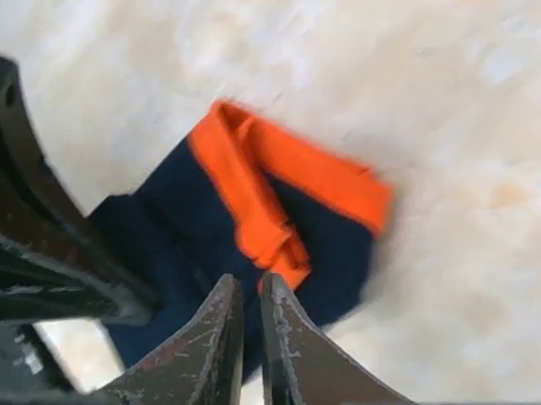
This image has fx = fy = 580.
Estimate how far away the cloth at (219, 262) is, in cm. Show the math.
Physical size ~ 13.1 cm
Edge pixels: (118, 352), (340, 156)
Size in the image = sqrt((340 - 118)**2 + (352 - 156)**2) = 296 px
Distance = focal length * physical size / size in the image = 580 * 13.1 / 296 = 25.7 cm
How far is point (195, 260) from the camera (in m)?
0.26
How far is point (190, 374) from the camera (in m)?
0.08
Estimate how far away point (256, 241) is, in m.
0.23
